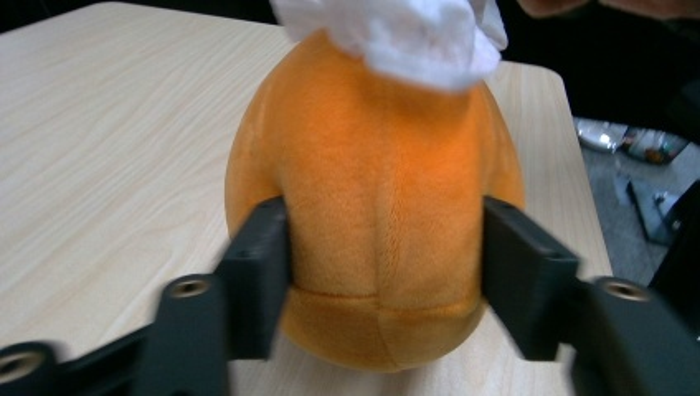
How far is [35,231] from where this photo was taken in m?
0.200

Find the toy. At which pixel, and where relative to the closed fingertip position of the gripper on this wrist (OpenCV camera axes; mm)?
[380,190], offset (-3, -9, -34)

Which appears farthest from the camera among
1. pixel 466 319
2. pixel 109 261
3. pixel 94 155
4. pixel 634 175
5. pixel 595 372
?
pixel 634 175

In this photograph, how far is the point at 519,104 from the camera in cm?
32.6

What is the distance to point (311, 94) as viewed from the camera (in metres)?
0.086

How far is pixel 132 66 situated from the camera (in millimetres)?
350

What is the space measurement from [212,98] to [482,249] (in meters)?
0.288

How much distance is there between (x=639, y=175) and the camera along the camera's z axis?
1.369m

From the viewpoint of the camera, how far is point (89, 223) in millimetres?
205

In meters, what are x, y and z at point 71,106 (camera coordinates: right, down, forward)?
(-0.230, -0.076, 0.294)

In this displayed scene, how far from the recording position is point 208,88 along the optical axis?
32.5 centimetres

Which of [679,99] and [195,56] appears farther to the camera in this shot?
[195,56]

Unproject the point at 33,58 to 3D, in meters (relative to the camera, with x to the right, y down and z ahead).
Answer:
(-0.317, -0.140, 0.357)

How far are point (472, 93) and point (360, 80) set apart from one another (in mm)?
29

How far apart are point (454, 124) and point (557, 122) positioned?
0.901ft

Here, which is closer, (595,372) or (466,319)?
(595,372)

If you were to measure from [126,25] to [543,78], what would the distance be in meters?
0.483

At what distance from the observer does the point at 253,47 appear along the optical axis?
39.5 centimetres
